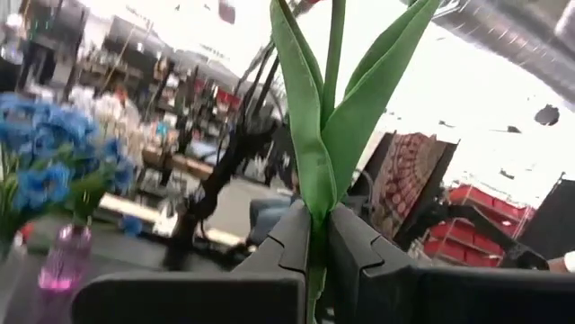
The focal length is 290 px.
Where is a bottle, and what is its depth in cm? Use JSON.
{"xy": [65, 266], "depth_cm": 49.9}
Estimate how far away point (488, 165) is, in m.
3.883
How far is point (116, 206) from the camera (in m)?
0.859
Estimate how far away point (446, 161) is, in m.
2.565
